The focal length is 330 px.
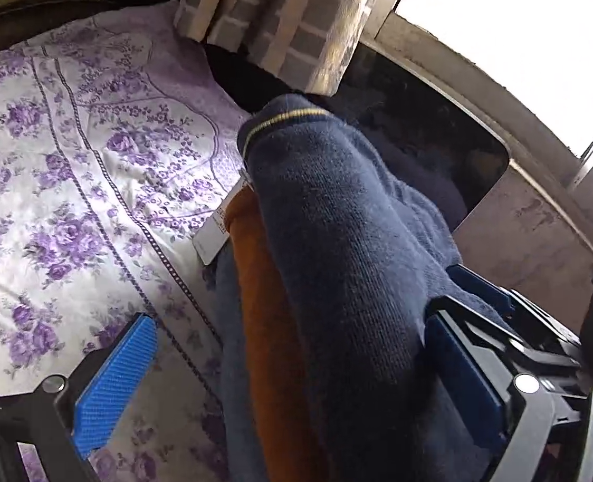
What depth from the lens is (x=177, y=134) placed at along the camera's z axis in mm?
355

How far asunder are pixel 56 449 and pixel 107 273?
0.219 metres

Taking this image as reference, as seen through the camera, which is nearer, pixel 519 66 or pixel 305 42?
pixel 305 42

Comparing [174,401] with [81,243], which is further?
[81,243]

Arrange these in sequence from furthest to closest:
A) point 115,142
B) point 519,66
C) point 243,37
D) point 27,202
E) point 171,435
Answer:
point 519,66
point 243,37
point 115,142
point 27,202
point 171,435

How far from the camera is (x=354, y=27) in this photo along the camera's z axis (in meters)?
0.339

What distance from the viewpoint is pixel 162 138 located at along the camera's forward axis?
0.341m

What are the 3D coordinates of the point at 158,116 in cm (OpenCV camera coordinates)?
(-16.9, -15.1, 35.2)

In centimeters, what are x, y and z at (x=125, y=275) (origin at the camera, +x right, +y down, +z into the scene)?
(-14.1, 3.0, 24.1)

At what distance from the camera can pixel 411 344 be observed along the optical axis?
110 millimetres

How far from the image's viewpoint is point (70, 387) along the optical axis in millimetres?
63

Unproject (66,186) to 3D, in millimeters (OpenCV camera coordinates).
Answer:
(-225, -51, 257)

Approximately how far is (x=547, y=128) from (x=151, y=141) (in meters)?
0.700

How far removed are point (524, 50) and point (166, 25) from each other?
0.663m

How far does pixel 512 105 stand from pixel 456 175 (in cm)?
22.8

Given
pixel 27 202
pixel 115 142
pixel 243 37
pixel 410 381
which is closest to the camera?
pixel 410 381

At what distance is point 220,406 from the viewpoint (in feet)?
0.682

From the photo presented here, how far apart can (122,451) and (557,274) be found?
735 mm

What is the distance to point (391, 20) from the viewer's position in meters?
0.508

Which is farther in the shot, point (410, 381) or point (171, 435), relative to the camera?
point (171, 435)

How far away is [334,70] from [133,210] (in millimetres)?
290

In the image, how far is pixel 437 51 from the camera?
1.675ft

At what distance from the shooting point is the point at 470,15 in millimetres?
450
